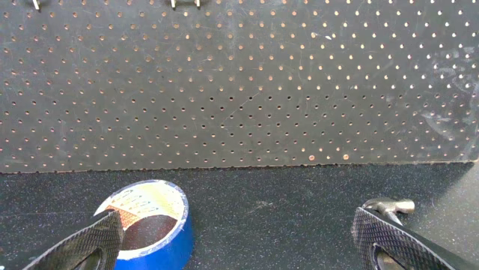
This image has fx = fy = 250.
### After giving the photo a quarter turn to the right, is the gripper below or above the blue tape roll seen at (165, 255)?
below

### If the image were mirrored left to right before planning, on which side, left or right, would the blue tape roll seen at (165, 255) appear?
right

